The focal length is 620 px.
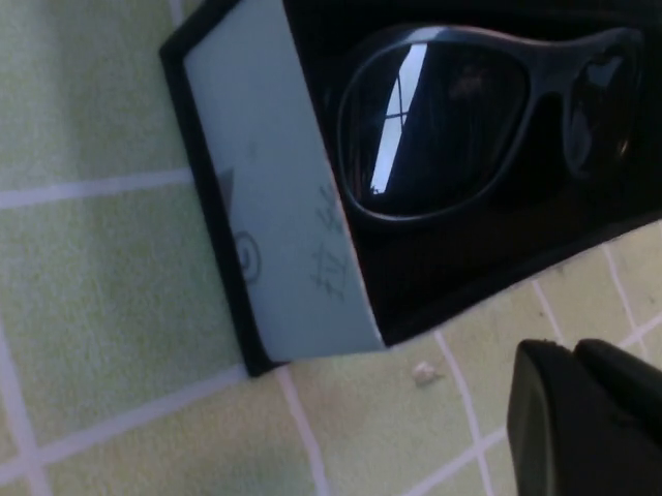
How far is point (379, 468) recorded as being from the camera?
16.5 centimetres

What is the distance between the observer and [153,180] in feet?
0.476

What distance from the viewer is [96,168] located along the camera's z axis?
0.138m

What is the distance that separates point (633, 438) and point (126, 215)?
0.108 metres

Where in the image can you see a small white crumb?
[422, 374]

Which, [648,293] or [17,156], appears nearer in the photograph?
[17,156]

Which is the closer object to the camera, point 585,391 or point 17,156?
point 585,391

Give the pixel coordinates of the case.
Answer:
(280,197)

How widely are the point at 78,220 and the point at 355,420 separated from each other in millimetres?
84

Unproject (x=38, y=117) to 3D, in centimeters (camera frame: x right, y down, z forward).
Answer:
(-6.0, -2.9, 13.1)

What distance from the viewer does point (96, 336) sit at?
133 millimetres

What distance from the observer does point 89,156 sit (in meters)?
0.137

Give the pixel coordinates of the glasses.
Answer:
[455,123]

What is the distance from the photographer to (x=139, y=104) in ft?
0.477

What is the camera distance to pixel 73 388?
128mm

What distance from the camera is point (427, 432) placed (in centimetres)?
17.7

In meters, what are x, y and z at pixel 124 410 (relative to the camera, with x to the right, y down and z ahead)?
(-0.043, 0.033, 0.134)

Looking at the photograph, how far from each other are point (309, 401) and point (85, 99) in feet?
0.289

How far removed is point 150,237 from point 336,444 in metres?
0.070

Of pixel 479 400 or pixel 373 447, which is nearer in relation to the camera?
pixel 373 447
